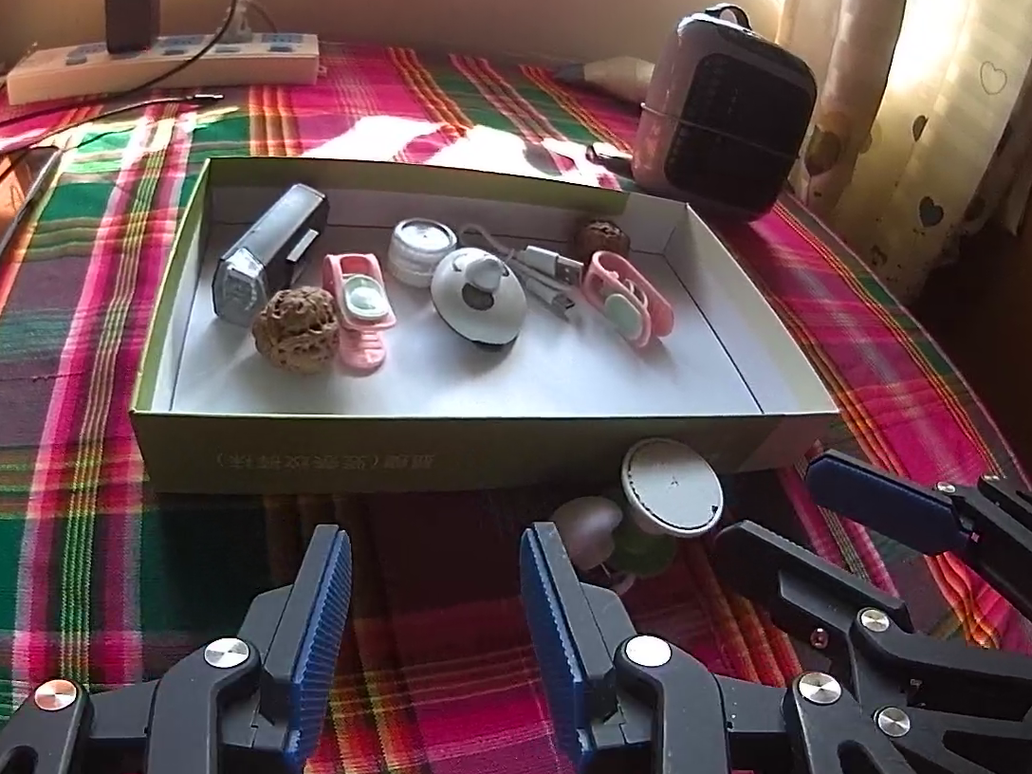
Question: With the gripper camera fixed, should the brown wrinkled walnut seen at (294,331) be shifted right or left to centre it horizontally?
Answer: Right

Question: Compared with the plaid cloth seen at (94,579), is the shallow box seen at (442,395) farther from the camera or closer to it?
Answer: Farther

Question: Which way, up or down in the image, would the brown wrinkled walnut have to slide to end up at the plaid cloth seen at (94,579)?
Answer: Down

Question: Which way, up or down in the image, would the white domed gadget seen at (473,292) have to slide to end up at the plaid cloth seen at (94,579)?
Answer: Down

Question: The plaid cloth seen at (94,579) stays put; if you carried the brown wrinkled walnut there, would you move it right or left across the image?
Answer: Left

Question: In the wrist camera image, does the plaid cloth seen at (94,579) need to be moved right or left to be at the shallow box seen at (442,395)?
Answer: Right

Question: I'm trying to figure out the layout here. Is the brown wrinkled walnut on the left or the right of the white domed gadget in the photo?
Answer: Left

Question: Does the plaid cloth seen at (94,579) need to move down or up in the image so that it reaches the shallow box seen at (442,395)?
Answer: Up

